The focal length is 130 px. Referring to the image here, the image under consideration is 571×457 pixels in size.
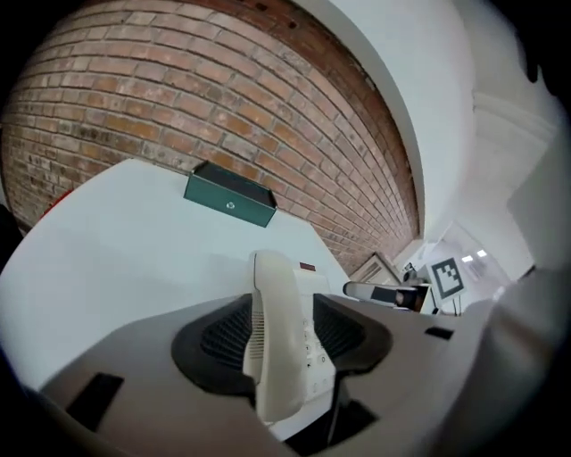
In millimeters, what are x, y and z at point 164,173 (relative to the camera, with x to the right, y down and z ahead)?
(-370, -171, 316)

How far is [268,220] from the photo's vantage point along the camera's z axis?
1.292 ft

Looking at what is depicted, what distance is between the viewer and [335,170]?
56.2cm

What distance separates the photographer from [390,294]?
14.2 centimetres

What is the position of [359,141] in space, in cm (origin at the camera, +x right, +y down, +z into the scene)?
(33.4, -39.6, 50.1)

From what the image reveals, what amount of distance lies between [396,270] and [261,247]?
1709 millimetres

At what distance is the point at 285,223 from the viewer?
52.6cm

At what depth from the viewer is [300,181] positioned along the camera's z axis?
544 millimetres

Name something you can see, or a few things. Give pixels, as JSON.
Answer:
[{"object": "handset", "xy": [273, 339]}, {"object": "brick wall", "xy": [177, 97]}]

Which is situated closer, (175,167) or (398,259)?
(175,167)

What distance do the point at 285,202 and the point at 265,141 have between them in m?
0.262

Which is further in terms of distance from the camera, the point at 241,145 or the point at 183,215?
the point at 241,145

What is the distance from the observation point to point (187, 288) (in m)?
0.163

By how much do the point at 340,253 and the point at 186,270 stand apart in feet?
3.609

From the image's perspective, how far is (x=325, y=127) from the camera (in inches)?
16.81

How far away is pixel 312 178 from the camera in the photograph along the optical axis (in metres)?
0.555

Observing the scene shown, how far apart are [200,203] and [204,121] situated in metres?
0.257

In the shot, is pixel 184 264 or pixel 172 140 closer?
pixel 184 264
